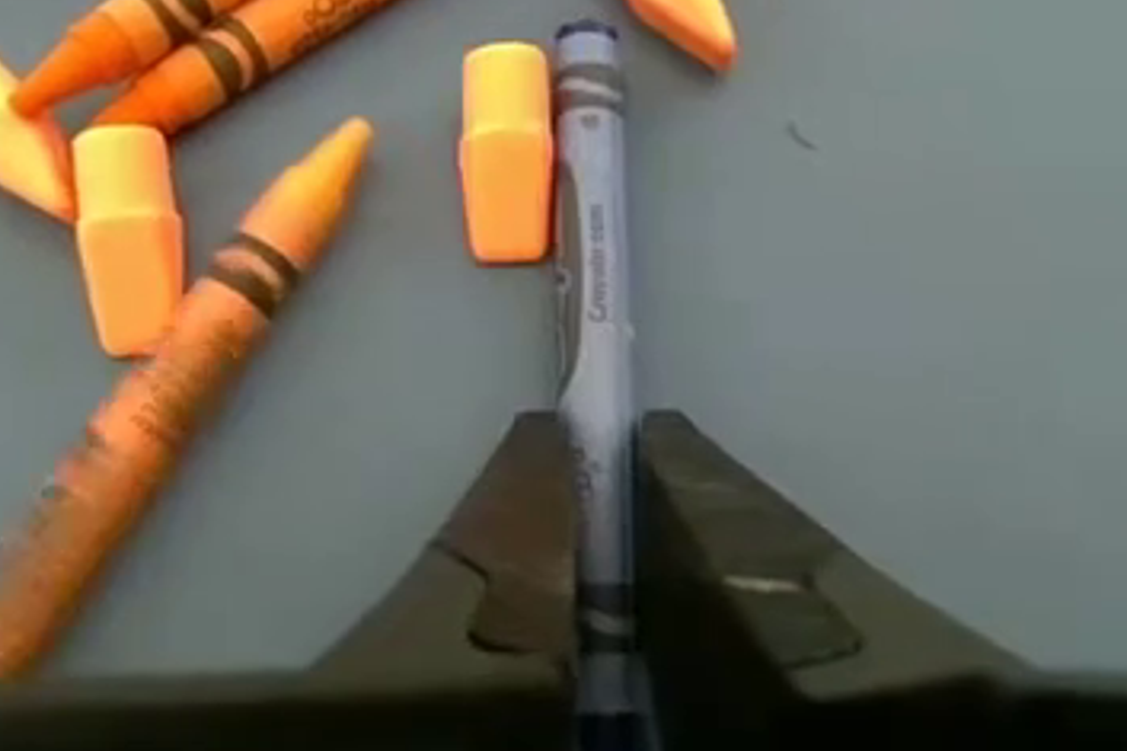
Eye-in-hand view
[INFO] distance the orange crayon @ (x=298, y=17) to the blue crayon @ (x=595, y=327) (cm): 5
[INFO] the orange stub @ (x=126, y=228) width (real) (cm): 1
